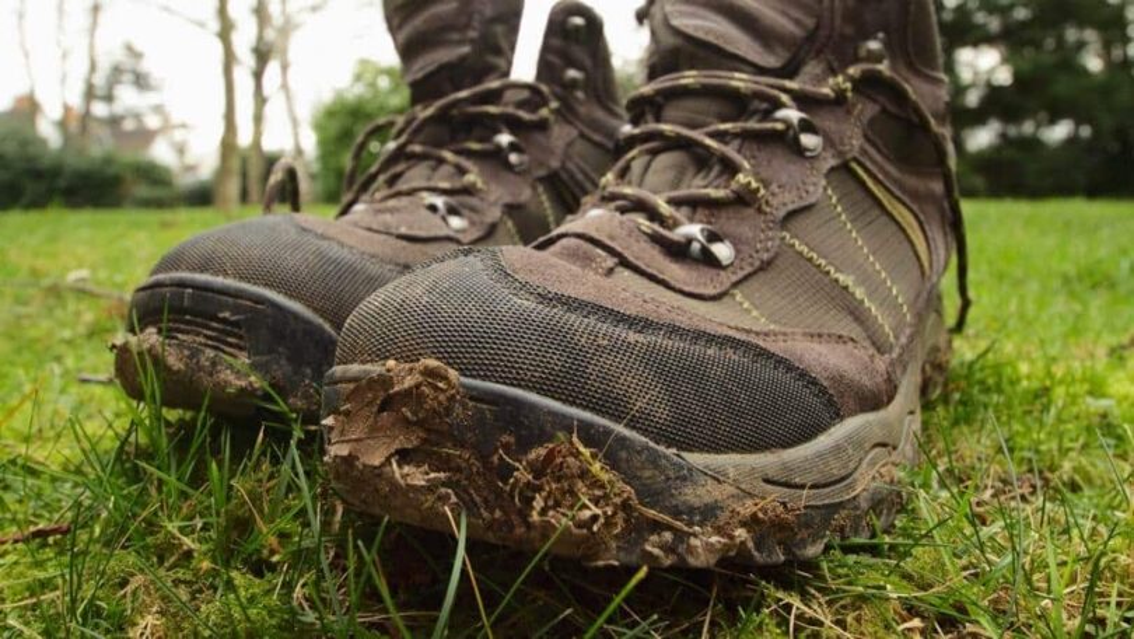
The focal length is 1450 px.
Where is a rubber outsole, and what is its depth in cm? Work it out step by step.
Pixel: (609, 472)
Edge pixels: (328, 451), (899, 493)
Apparent span = sqrt((899 - 328)**2 + (493 - 451)**2) = 573 px
True span ~ 14.3 cm
Distance from the camera = focal length * true span / apparent span = 1450 * 14.3 / 573 = 36.2 cm
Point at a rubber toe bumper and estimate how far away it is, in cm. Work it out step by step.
Pixel: (224, 346)
Edge pixels: (126, 338), (331, 363)
Apparent span = sqrt((331 - 126)**2 + (363 - 338)**2) = 207 px
True span ~ 6.7 cm
Distance from the camera = focal length * true span / apparent span = 1450 * 6.7 / 207 = 46.9 cm
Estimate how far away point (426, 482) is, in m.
0.356
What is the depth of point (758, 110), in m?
0.468
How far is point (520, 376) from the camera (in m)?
0.367
